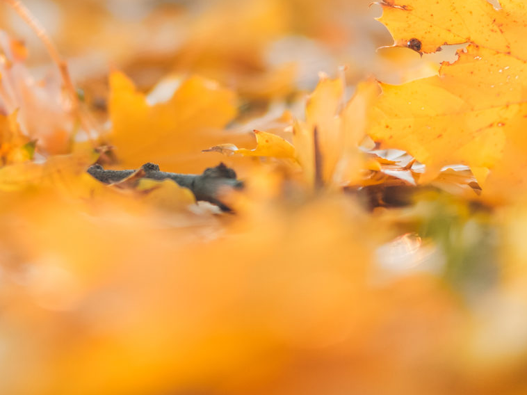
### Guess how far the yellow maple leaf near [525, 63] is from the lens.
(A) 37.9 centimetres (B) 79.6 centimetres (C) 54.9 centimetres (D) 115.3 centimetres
(C) 54.9 centimetres

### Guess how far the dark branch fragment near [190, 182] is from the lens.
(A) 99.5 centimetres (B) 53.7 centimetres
(B) 53.7 centimetres

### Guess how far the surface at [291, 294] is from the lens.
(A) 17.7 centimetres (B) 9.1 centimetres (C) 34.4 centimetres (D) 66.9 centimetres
(C) 34.4 centimetres

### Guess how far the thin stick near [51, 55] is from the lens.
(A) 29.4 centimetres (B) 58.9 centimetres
(B) 58.9 centimetres

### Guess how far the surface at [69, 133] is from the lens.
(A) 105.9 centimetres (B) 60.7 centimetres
(B) 60.7 centimetres

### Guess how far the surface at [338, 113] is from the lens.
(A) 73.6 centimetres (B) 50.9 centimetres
(B) 50.9 centimetres

